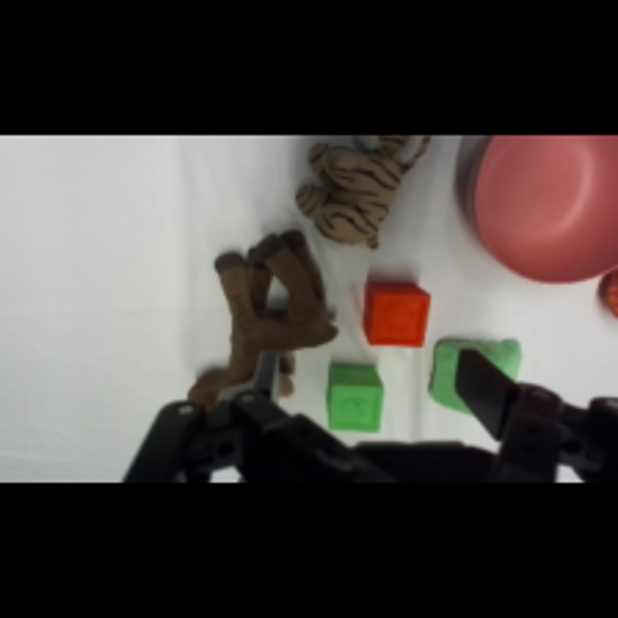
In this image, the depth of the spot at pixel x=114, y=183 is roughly 13.7 inches.
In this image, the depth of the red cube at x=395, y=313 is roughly 13.2 inches.
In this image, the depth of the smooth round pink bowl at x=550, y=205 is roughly 13.6 inches.
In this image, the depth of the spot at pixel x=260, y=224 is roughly 14.1 inches.
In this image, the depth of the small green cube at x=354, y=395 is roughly 14.3 inches.
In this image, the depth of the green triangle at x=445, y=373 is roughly 15.1 inches.
